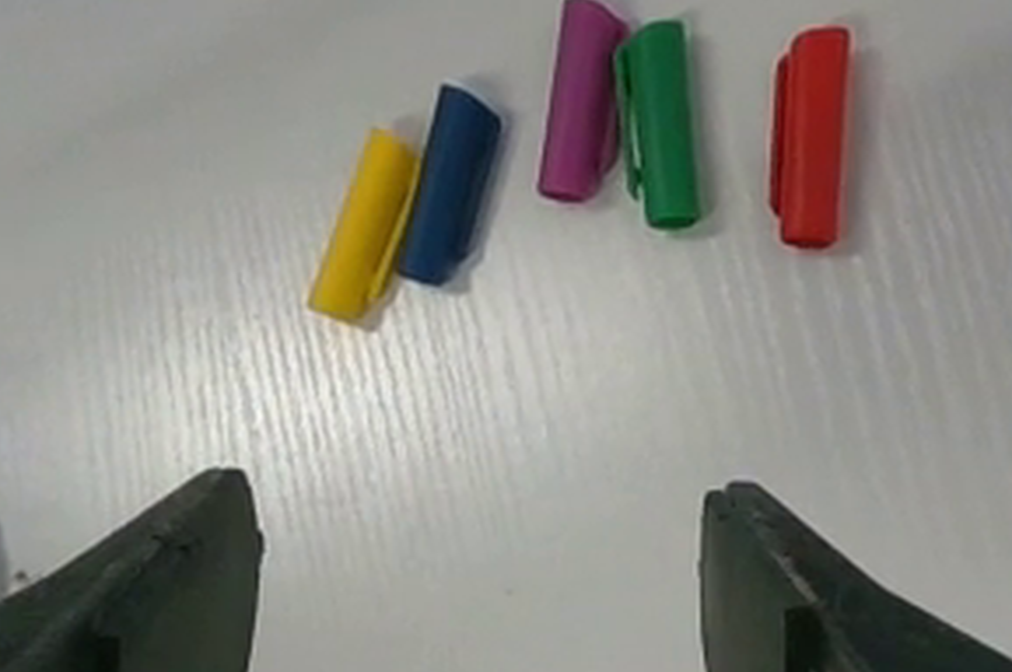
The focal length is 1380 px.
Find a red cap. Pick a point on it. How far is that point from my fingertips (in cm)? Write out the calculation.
Where the fingertips would meet: pixel (502, 499), depth ≈ 14.9 cm
Red cap: pixel (810, 75), depth ≈ 26.3 cm
Ahead = object depth − fingertip depth = 26.3 − 14.9 = 11.4 cm
Right of the fingertips ≈ 5.6 cm
Down from the fingertips ≈ -6.8 cm
Total distance = √(ahead² + right² + down²) = √(11.4² + 5.6² + (-6.8)²) = 14.4 cm
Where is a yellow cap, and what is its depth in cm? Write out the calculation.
Position in the image: (358, 257)
Edge pixels: (338, 316), (401, 141)
Span in the image = √((401 − 338)² + (316 − 141)²) = 186 px
True span ≈ 3.9 cm
Depth = focal length × true span / span in the image = 1380 × 3.9 / 186 = 28.9 cm
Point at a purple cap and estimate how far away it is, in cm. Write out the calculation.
Position in the image: (586, 127)
Edge pixels: (572, 201), (601, 4)
Span in the image = √((601 − 572)² + (201 − 4)²) = 199 px
True span ≈ 4.1 cm
Depth = focal length × true span / span in the image = 1380 × 4.1 / 199 = 28.4 cm
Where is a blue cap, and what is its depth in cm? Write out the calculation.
Position in the image: (470, 127)
Edge pixels: (428, 280), (474, 97)
Span in the image = √((474 − 428)² + (280 − 97)²) = 189 px
True span ≈ 4.0 cm
Depth = focal length × true span / span in the image = 1380 × 4.0 / 189 = 29.2 cm
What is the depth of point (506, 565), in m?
0.276
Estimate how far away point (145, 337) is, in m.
0.318
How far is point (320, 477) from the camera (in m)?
0.294
